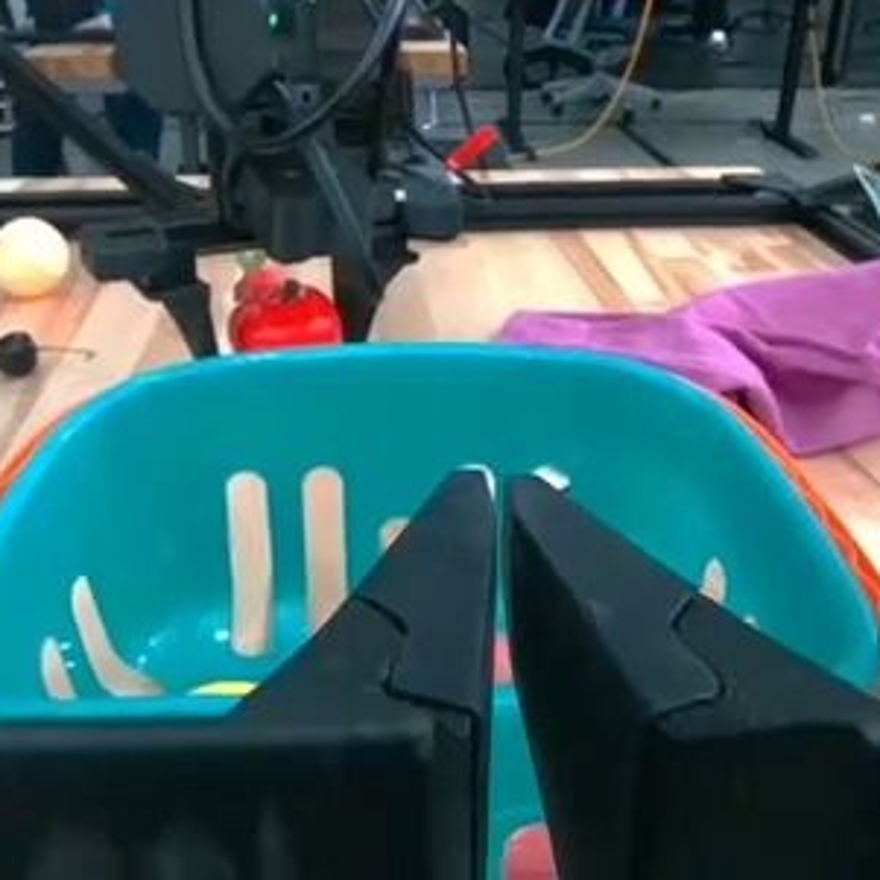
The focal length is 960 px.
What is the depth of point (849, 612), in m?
0.23
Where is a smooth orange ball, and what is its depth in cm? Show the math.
Pixel: (27, 261)
Edge pixels: (30, 217), (30, 296)
Apparent size = 296 − 217 = 79 px
Real size ≈ 5.3 cm
Depth = focal length × real size / apparent size = 960 × 5.3 / 79 = 64.4 cm
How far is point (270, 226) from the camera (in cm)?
40.0
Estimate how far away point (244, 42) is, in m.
0.36
